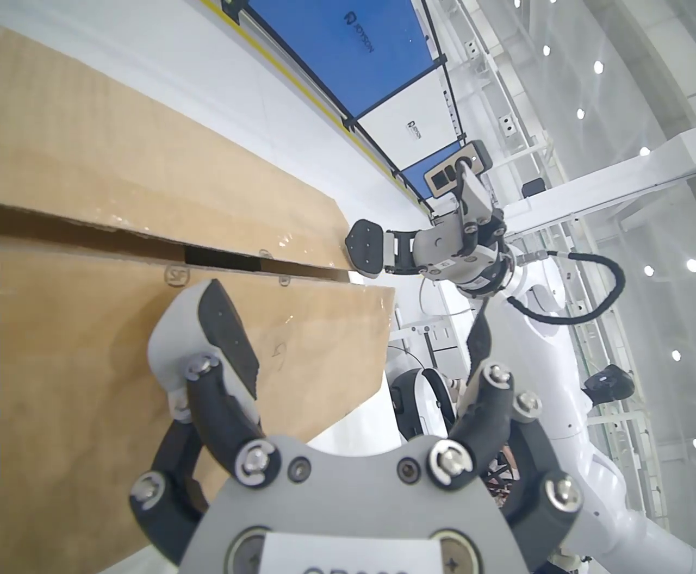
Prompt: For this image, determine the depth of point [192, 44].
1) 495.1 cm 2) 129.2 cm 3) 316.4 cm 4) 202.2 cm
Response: 2)

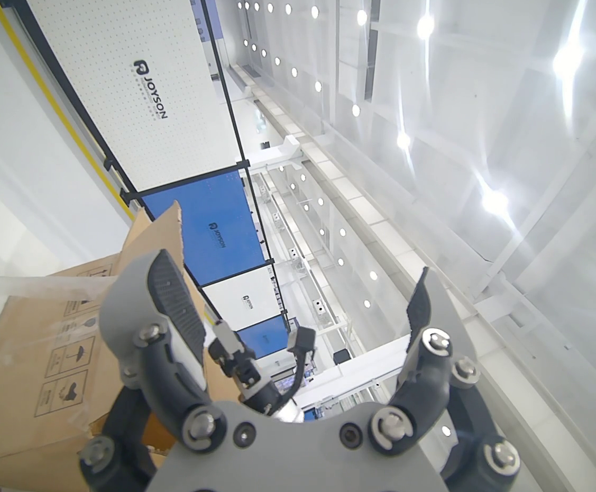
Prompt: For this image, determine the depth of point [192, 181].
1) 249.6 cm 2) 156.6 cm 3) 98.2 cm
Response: 1)

